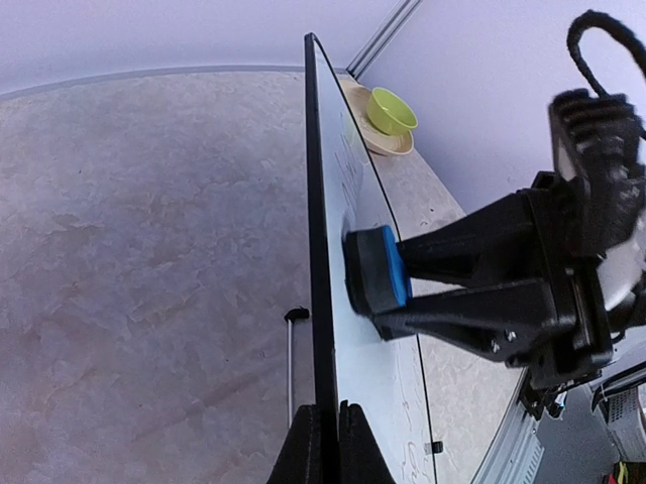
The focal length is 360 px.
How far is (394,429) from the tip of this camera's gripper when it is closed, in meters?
0.07

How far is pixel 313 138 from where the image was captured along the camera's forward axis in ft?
0.52

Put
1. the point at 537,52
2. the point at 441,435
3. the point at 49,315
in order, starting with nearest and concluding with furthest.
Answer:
1. the point at 49,315
2. the point at 441,435
3. the point at 537,52

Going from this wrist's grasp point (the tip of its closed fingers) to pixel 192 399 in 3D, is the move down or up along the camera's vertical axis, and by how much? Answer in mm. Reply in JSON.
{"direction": "down", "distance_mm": 81}

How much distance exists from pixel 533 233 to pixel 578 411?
0.75m

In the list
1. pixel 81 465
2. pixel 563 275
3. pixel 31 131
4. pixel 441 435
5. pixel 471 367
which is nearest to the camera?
pixel 563 275

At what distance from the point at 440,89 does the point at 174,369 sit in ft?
2.46

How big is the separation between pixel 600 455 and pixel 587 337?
33.23 inches

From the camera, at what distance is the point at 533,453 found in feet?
1.46

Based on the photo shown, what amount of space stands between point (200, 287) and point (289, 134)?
11.56 inches

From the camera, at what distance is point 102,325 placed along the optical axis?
254mm

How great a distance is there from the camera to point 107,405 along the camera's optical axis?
22.3 centimetres

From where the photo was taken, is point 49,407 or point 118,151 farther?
point 118,151

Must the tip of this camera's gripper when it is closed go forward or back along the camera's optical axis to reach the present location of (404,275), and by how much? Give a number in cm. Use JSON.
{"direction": "forward", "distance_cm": 6.1}

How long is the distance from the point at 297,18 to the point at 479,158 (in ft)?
1.57

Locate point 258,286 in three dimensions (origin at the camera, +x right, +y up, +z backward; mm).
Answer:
(-67, -45, -361)

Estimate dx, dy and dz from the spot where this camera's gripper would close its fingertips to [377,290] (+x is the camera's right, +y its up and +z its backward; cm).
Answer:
(2.0, 3.1, -4.9)

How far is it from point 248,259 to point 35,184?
0.24 meters

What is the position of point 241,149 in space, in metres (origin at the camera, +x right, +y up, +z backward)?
(-0.108, 0.122, -0.450)

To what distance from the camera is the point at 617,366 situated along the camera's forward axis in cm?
63.0

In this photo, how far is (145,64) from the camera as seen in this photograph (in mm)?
446

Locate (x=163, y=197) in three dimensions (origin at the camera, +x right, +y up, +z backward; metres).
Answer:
(-0.170, 0.048, -0.350)

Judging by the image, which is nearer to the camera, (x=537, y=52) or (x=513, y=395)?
(x=513, y=395)

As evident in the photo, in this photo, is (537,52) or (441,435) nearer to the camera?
(441,435)

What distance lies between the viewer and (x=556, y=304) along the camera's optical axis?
120 millimetres

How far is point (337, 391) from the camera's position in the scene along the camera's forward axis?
9.8cm

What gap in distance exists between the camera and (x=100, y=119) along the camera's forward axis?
0.35 metres
